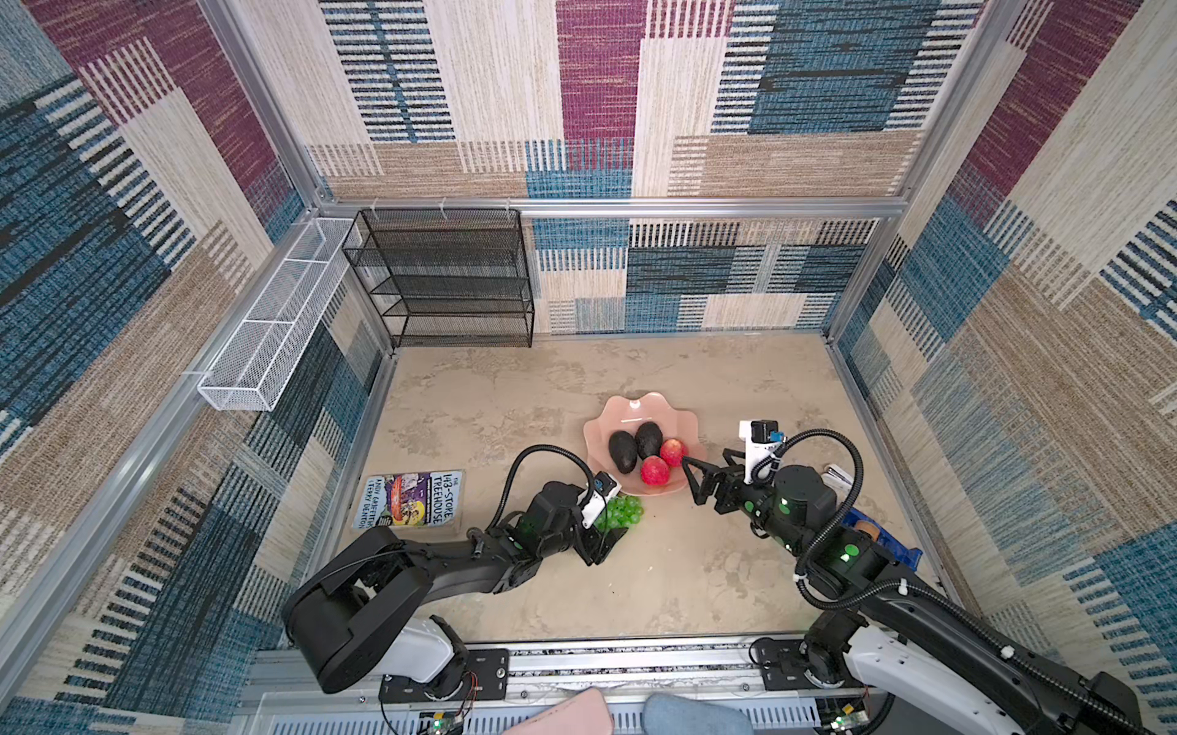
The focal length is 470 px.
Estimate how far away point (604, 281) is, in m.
1.149
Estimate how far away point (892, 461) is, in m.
1.042
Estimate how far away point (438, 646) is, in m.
0.610
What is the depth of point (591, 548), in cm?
77.5
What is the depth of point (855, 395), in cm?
116.6
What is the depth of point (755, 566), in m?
0.864
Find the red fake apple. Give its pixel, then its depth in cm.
(655, 471), 90.7 cm
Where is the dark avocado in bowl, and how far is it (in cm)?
(649, 436), 97.0 cm
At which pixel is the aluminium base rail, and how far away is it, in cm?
(634, 674), 76.4 cm
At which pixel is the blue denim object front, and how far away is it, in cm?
(666, 708), 69.3 cm
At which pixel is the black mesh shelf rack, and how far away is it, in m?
(438, 278), 1.129 m
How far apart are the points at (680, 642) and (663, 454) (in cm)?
33.6
